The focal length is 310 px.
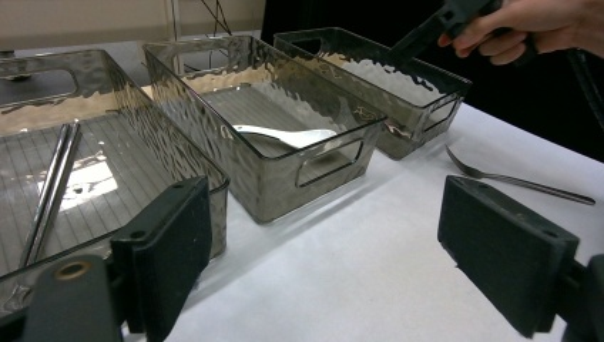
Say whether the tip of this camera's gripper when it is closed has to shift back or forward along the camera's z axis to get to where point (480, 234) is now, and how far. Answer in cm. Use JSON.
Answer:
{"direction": "back", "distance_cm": 3.4}

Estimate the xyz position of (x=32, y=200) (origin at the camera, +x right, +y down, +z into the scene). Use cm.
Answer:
(-23.0, 2.5, 26.2)

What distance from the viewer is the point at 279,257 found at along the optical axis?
0.257 m

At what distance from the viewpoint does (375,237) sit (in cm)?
28.9

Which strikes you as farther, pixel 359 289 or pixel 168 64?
pixel 168 64

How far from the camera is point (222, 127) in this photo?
265mm

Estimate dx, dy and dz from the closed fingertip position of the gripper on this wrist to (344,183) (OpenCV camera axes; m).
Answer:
(0.036, 0.005, 0.220)

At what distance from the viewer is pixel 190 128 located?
332 mm

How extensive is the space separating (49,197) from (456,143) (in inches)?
19.02

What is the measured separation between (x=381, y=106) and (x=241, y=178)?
0.200m

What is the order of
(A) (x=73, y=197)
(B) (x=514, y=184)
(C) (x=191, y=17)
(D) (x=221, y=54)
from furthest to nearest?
(C) (x=191, y=17), (D) (x=221, y=54), (B) (x=514, y=184), (A) (x=73, y=197)

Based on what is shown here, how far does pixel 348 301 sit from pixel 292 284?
44 mm

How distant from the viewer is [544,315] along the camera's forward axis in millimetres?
65

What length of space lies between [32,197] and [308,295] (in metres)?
0.249

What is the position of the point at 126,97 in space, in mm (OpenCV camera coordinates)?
(-191, -80, 334)

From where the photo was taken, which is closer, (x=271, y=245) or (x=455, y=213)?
(x=455, y=213)

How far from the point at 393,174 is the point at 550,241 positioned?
31.2 centimetres

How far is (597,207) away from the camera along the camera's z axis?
37.5cm

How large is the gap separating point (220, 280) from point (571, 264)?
0.712 feet

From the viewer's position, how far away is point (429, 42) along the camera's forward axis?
0.332m

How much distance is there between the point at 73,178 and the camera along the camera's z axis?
28.6cm

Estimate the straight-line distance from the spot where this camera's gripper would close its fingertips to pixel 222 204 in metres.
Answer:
0.120

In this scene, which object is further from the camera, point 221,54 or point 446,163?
point 221,54

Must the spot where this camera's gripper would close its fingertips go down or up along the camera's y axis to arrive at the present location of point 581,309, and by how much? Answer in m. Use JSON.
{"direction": "down", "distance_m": 0.018}

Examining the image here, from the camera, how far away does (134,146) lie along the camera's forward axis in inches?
13.18

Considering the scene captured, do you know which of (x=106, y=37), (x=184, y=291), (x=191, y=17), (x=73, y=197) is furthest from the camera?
(x=191, y=17)

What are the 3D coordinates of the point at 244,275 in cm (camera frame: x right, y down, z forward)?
(-4.5, 8.1, 23.9)
